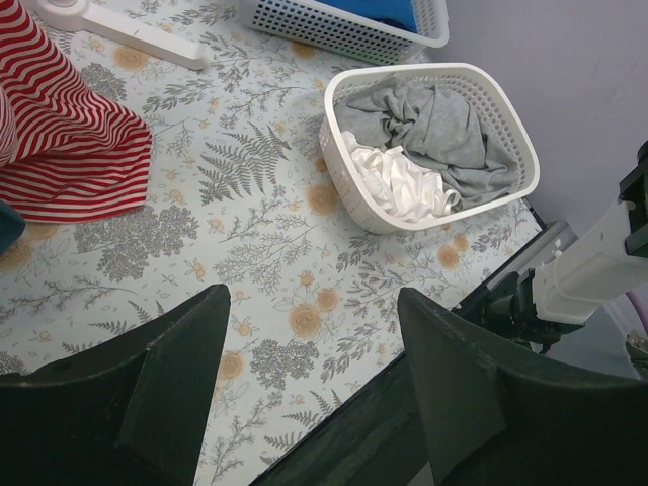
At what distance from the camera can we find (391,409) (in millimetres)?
504

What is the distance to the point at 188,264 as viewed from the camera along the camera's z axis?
0.46m

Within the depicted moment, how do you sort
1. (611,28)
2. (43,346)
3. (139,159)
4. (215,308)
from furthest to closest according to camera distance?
(611,28)
(139,159)
(43,346)
(215,308)

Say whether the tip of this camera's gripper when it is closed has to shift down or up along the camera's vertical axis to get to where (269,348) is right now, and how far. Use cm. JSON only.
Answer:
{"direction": "down", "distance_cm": 10.2}

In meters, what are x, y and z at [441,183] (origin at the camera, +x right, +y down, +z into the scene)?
(0.199, -0.100, 0.627)

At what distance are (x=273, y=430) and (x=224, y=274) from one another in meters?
0.19

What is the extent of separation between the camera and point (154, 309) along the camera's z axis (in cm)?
43.4

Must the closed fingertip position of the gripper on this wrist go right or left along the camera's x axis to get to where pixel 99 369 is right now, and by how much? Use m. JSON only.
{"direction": "left", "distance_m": 0.038}

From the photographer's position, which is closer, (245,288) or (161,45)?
(245,288)

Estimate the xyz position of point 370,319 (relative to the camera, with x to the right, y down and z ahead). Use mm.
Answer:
(72, 97, 532)

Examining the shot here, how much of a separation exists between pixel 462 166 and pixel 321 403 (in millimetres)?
418

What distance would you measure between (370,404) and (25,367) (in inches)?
14.75

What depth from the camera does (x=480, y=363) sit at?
0.251 ft

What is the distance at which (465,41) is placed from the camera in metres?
0.73

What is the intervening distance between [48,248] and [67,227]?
0.03 meters

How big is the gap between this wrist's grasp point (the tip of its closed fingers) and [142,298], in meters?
0.34

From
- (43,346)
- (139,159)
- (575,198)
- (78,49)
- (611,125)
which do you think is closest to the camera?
(43,346)

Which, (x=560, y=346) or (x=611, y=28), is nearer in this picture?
(x=611, y=28)

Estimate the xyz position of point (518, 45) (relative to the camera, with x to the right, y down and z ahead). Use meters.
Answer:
(0.346, -0.343, 0.669)

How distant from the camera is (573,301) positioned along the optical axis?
42.1cm

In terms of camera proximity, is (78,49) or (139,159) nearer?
(139,159)

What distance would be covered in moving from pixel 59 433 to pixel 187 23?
25.09 inches

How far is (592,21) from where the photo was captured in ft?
1.91

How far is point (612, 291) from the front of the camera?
38.3 cm

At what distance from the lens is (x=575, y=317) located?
0.45 meters

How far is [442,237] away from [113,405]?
607 millimetres

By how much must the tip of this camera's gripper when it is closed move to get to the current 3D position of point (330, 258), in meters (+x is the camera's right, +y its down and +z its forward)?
(0.021, -0.002, 0.389)
